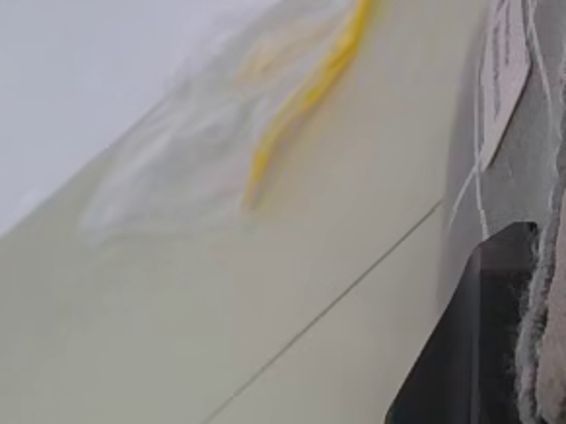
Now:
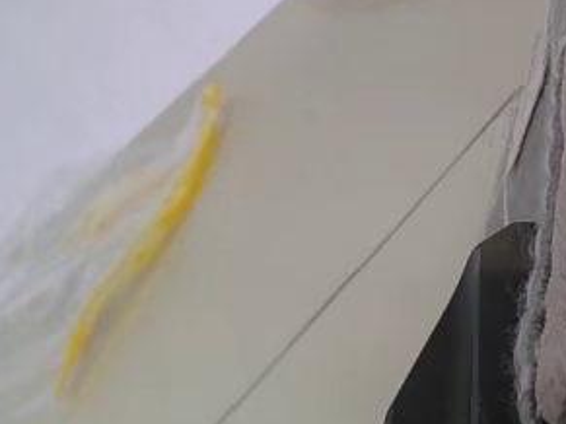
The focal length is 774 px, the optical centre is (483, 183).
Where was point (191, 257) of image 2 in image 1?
[363, 95]
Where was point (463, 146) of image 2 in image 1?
out of view
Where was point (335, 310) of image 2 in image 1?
hidden
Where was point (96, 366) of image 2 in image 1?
[276, 184]
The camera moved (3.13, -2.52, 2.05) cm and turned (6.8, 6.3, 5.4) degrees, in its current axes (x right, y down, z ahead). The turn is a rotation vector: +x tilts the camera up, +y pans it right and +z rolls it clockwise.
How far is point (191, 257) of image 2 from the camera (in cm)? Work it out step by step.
In image 1: (363, 95)
Lens distortion: small
Without the rotation = (363, 95) rotated by (-6.8, -6.3, -5.4) degrees = (271, 202)
Parallax in x = 271 - 191 = 80 px
Pixels from centre = 271 - 483 = -212 px
Depth = (focal length × move right - pixels from centre × move ahead) / parallax = (774 × 3.13 - (-212) × 2.05) / 80 = (2422.62 - (-434.6)) / 80 = 2857.22 / 80 = 35.7 cm
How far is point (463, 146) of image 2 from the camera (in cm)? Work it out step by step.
In image 1: out of view, so can't triangulate
Depth ≈ 28.3 cm
